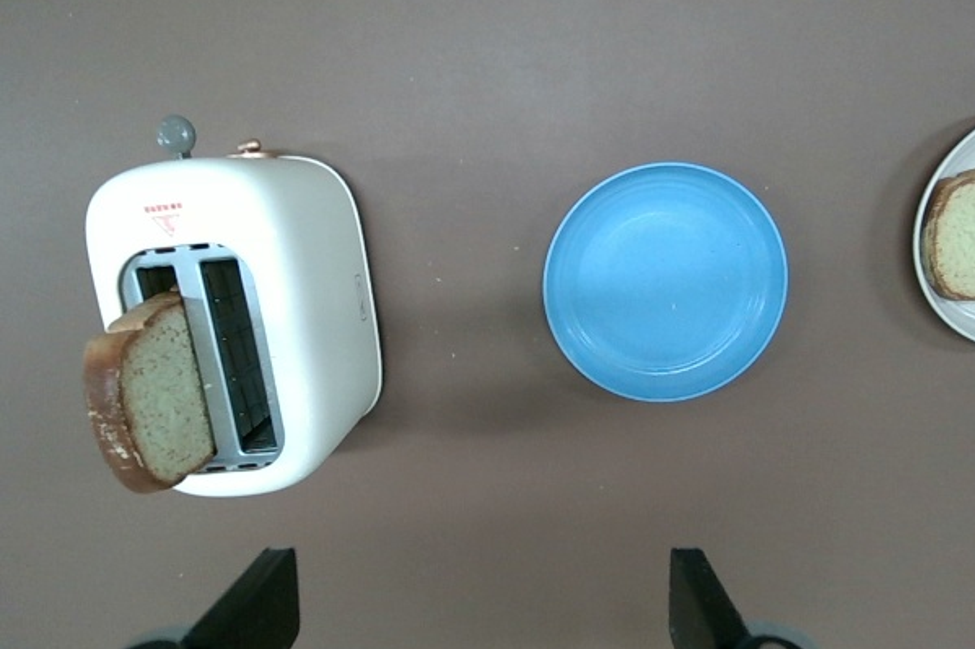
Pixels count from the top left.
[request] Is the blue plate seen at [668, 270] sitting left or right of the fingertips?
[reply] Right.
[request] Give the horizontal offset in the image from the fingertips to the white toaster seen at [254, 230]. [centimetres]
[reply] Left by 15 centimetres.
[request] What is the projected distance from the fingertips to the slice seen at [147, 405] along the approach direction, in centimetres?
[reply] 19 centimetres.
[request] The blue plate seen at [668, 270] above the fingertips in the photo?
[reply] Yes.
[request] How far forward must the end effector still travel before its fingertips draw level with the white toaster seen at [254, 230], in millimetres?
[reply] 226 millimetres.
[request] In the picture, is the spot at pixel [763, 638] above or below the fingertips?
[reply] Below.
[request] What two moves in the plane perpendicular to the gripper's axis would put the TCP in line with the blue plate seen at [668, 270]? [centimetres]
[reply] Right by 13 centimetres; up by 7 centimetres.
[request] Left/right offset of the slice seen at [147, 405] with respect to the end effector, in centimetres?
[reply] Left by 20 centimetres.
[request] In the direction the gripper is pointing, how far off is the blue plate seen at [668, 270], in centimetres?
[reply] 37 centimetres.
